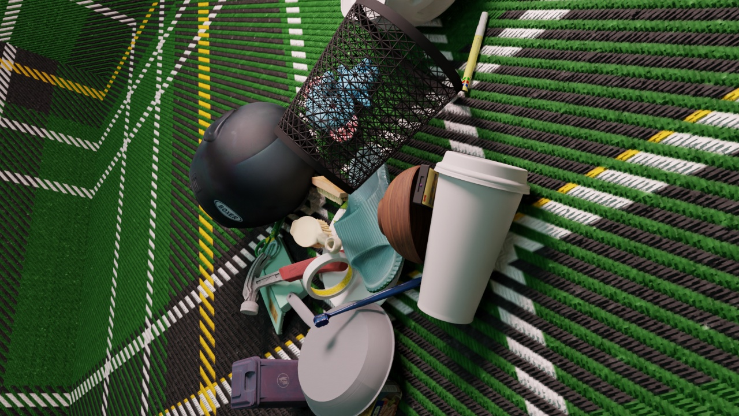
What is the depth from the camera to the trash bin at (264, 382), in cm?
96.5
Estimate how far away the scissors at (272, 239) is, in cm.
119.4
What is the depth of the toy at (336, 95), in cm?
107.5
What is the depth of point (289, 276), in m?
1.029
